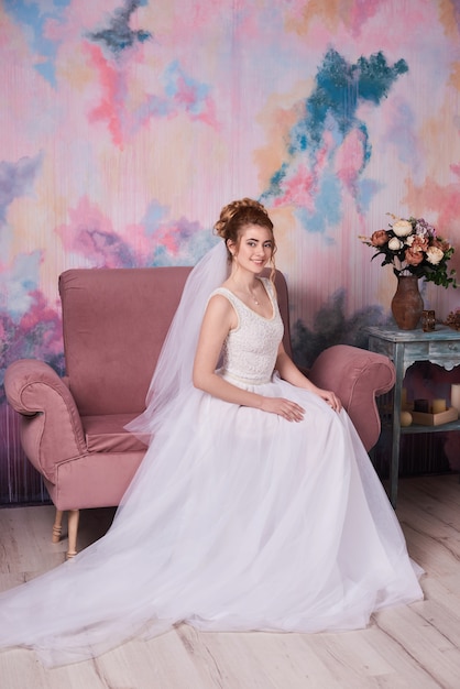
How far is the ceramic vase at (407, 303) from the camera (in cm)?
423.0
